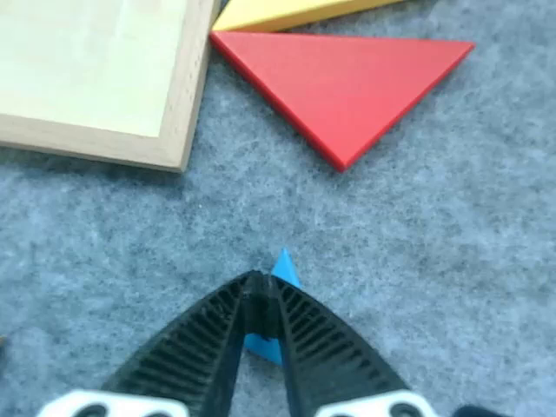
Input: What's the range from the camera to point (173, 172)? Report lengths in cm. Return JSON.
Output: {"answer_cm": 14.1}
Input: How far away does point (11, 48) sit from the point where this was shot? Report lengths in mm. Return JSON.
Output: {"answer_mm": 145}
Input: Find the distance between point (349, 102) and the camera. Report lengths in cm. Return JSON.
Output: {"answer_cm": 13.5}
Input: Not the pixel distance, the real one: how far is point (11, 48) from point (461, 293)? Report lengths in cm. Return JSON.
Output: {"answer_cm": 18.6}
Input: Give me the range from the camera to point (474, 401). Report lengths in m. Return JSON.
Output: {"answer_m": 0.130}
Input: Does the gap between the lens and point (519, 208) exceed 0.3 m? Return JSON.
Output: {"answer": false}
